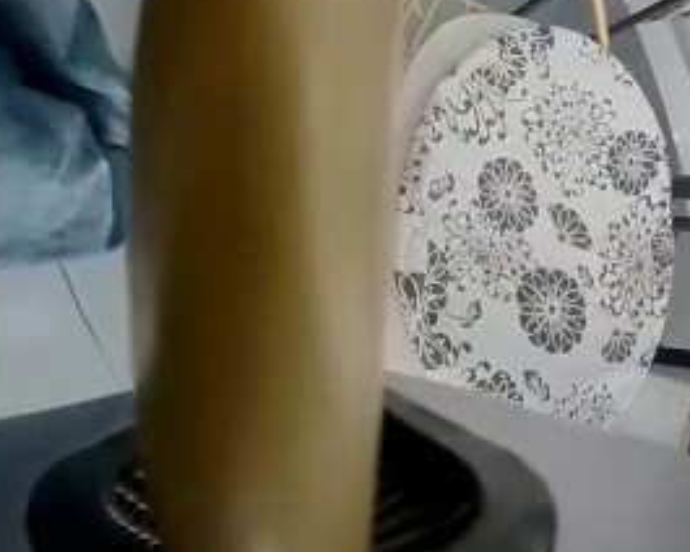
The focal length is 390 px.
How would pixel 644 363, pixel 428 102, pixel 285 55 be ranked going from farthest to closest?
pixel 644 363, pixel 428 102, pixel 285 55

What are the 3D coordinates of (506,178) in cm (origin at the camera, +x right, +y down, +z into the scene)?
(14.8, -8.3, 34.0)

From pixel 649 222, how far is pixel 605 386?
203mm

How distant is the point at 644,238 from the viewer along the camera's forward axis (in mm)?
425

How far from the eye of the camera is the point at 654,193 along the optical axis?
41.7 centimetres

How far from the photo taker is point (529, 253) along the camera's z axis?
0.361 metres

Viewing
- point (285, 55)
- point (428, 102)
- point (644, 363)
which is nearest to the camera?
point (285, 55)

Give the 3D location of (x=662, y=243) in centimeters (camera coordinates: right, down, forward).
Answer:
(39.8, -1.9, 43.4)

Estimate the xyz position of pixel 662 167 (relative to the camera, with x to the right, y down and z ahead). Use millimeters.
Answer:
(393, -108, 407)

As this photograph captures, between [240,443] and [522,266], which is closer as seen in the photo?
[240,443]

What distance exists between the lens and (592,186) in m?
0.388

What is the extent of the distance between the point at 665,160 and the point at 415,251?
0.380m

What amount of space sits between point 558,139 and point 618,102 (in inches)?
4.09

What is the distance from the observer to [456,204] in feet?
1.018

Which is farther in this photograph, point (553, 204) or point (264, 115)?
point (553, 204)

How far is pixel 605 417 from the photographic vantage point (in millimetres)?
381

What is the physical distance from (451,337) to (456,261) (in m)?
0.059

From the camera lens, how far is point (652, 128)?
0.389m

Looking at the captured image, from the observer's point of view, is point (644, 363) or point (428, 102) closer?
point (428, 102)

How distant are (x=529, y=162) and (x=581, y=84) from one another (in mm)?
114

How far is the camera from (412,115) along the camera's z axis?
28.2cm

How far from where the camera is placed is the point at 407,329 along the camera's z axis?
0.964 ft

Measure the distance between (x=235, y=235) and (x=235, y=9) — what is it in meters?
0.033
